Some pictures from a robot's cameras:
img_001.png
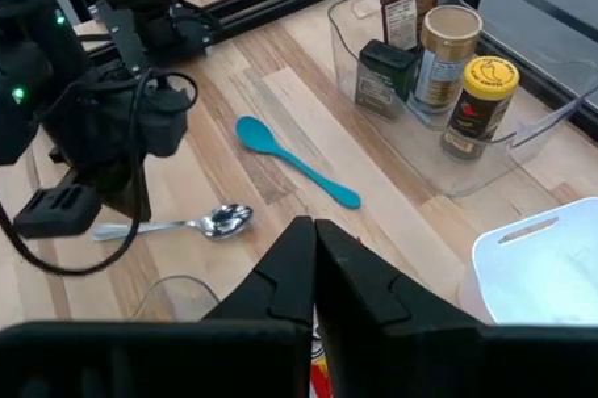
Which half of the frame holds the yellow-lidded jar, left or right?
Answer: right
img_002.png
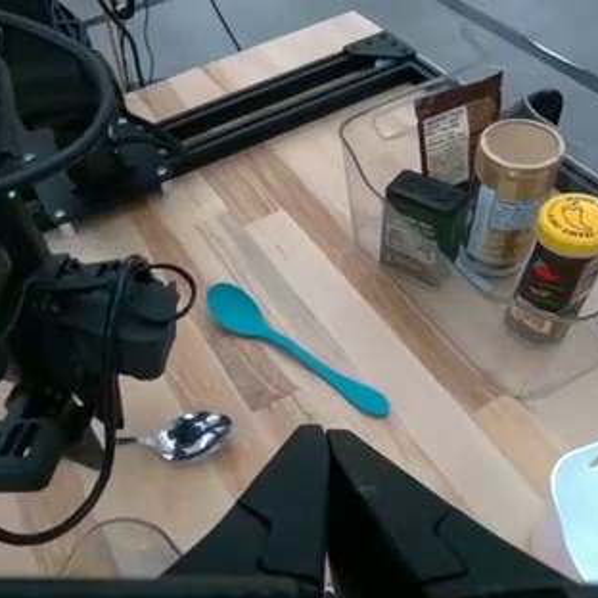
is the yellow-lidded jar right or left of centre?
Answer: right
